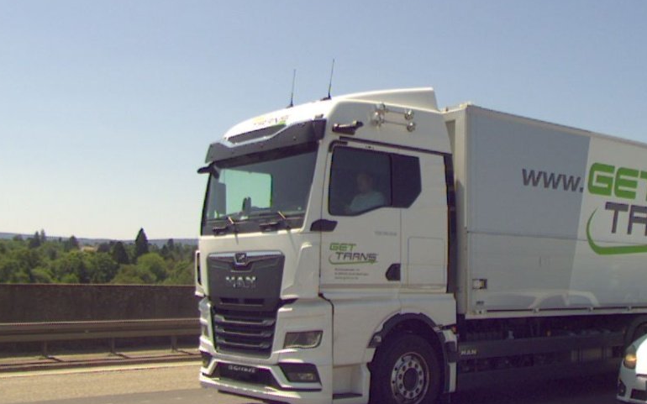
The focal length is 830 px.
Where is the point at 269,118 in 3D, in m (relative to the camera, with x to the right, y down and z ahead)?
(-0.62, -0.92, 9.87)

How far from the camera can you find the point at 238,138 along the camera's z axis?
10003mm

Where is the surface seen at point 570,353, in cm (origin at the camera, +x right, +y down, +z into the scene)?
(346, 203, 1144)

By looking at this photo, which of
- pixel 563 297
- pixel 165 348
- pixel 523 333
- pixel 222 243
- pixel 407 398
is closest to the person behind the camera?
pixel 407 398

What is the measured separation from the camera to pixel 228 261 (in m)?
9.76

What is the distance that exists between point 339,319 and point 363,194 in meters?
1.63

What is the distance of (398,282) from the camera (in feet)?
30.2

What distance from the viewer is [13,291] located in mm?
15665

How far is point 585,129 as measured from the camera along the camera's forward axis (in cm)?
1149

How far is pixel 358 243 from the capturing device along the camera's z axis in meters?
8.97

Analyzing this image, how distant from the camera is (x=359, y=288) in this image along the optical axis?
8.86 meters

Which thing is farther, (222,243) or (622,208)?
(622,208)

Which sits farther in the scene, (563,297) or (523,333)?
(523,333)

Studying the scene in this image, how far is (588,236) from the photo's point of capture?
11.4m

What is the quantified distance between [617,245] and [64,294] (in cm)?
1029

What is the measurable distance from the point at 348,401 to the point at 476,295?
2194 mm

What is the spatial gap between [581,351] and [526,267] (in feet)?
5.86

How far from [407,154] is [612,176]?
13.3 feet

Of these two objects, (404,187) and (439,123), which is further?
(439,123)

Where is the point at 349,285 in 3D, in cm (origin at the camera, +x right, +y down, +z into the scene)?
(29, 85, 875)

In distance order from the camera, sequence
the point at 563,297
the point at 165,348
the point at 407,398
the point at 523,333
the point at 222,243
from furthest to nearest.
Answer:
the point at 165,348
the point at 523,333
the point at 563,297
the point at 222,243
the point at 407,398

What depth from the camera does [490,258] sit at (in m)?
10.1

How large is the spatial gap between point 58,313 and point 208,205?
7139 mm
